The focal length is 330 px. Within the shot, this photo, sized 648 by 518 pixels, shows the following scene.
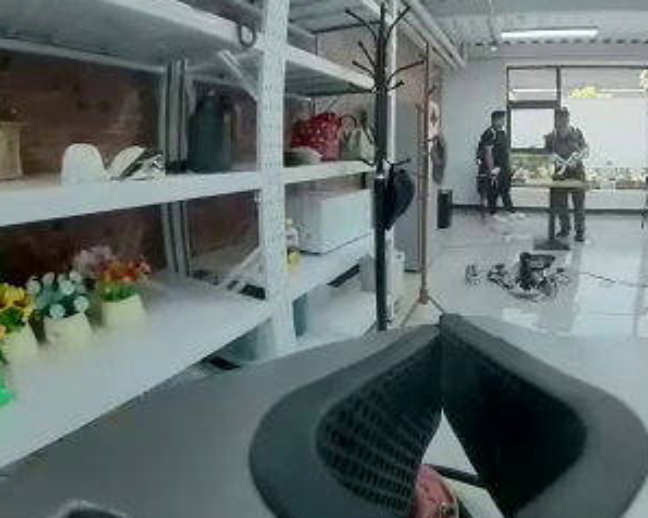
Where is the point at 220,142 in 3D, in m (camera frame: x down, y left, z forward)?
(-0.307, 0.300, 0.905)

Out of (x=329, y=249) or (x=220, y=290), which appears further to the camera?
(x=329, y=249)

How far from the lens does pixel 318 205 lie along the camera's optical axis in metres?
1.45

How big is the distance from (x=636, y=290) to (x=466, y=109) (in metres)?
3.81

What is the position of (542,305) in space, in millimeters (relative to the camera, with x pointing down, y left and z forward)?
(401, -1443, 1963)

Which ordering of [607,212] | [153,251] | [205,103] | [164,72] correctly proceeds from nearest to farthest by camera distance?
[205,103]
[164,72]
[153,251]
[607,212]

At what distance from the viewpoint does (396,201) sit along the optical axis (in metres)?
1.34

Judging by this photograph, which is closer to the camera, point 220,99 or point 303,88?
point 220,99

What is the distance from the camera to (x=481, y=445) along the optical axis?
0.09 m

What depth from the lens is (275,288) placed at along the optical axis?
3.794ft

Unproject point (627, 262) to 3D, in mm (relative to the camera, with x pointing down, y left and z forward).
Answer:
(218, -2748, 2267)

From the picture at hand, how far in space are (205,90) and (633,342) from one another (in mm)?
2589

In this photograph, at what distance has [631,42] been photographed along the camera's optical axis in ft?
8.98

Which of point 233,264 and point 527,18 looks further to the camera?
point 527,18

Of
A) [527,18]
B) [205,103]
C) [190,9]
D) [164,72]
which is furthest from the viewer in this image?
[527,18]

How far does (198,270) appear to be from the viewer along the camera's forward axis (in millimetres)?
1522

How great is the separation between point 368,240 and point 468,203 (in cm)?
384.0

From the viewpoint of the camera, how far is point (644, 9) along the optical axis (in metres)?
1.61

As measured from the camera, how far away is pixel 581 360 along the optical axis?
138.3cm

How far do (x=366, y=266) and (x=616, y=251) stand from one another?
2709mm

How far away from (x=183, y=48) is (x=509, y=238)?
3.70m

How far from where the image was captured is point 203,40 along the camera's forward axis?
2.661ft

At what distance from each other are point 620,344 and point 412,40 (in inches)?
155.15
